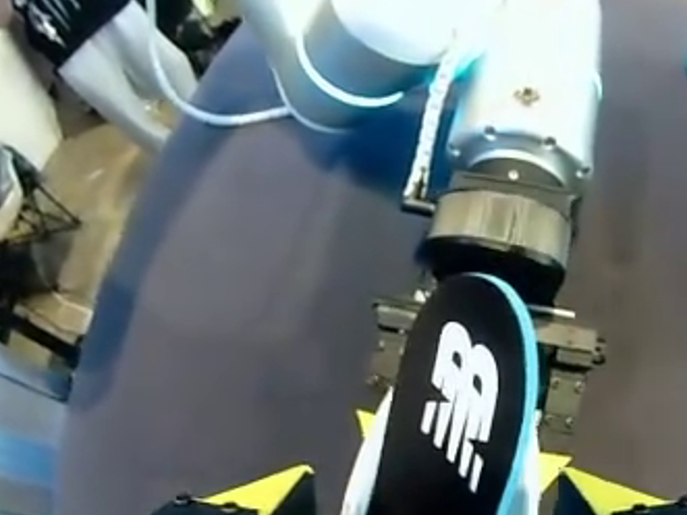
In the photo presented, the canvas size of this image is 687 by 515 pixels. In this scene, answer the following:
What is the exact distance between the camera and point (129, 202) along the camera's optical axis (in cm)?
183.9

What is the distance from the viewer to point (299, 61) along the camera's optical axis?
0.30m

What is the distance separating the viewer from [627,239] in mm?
284

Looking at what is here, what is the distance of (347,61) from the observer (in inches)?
10.72

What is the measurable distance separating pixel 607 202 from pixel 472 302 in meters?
0.24

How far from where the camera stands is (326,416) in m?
0.29

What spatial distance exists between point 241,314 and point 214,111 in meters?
0.30

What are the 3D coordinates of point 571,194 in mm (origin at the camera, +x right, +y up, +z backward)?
(126, 39, -221)

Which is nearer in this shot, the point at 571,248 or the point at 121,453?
the point at 571,248

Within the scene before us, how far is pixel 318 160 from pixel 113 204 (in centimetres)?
184.4

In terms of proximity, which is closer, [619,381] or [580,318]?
[619,381]

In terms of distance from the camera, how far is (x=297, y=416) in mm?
294

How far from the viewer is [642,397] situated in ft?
0.74

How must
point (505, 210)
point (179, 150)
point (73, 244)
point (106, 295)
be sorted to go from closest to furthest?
point (505, 210)
point (106, 295)
point (179, 150)
point (73, 244)

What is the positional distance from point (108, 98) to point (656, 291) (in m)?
1.61

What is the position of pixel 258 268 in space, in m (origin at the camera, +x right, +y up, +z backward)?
(-0.073, -0.009, -0.371)

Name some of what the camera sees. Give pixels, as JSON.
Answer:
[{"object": "insole", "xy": [449, 468]}]

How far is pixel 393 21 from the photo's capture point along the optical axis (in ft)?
0.78
